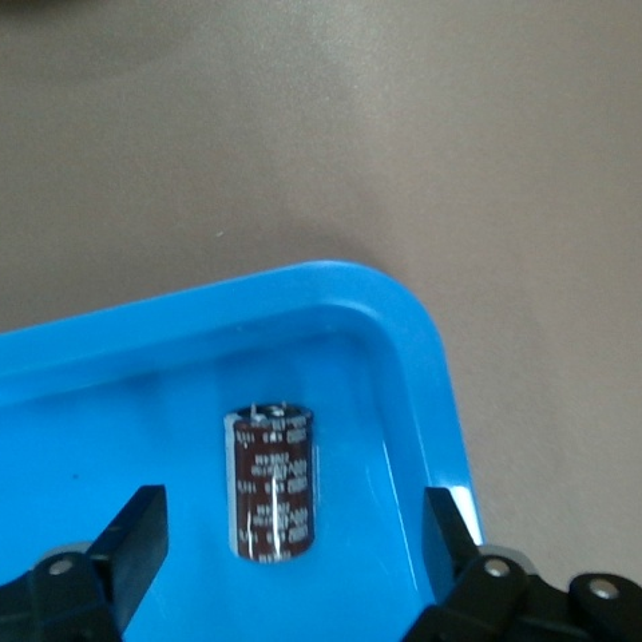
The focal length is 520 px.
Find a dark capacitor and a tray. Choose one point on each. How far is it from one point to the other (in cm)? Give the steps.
Dark capacitor: at (273, 483), depth ~ 17.3 cm
Tray: at (55, 401), depth ~ 19.2 cm
Gap in the image plane ~ 8.7 cm
Depth gap = 19.2 - 17.3 = 1.9 cm
Total distance = sqrt(gap in the image plane**2 + depth gap**2) = sqrt(8.7**2 + 1.9**2) = 8.9 cm
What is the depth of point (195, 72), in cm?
18.7
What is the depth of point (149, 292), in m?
0.193
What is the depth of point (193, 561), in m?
0.196
